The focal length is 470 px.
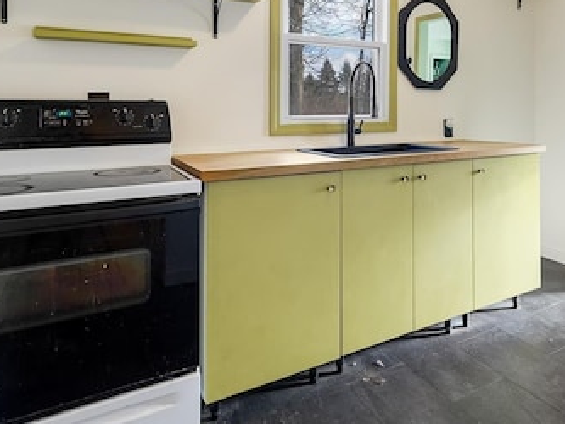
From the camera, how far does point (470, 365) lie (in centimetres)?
205

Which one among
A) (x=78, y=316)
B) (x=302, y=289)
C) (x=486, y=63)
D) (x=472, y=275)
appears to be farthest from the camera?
(x=486, y=63)

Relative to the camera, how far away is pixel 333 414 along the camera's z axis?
1822 mm

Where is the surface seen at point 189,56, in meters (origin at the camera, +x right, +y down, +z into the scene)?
(-0.41, -0.71, 2.13)

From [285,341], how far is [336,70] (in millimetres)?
1479

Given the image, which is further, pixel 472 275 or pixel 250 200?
pixel 472 275

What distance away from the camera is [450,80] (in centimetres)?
283

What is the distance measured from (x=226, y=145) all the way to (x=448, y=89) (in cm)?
152

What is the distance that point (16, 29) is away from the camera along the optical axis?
188 centimetres

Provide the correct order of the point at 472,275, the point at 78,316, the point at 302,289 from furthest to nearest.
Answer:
the point at 472,275, the point at 302,289, the point at 78,316

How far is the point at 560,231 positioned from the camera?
10.4 feet

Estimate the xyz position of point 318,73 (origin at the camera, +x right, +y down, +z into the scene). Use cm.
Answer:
(20, -76, 249)

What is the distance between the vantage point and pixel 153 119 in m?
1.93

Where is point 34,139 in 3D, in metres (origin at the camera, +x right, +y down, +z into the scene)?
(-0.85, -0.27, 1.78)

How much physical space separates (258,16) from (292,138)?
0.62 meters

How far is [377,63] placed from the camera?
2616mm

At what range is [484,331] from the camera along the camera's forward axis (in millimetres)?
2326

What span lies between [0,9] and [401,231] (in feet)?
5.83

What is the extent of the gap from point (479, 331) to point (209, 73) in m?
1.84

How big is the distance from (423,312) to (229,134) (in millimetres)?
1240

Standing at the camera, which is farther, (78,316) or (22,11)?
(22,11)

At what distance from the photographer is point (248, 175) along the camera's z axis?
1675mm
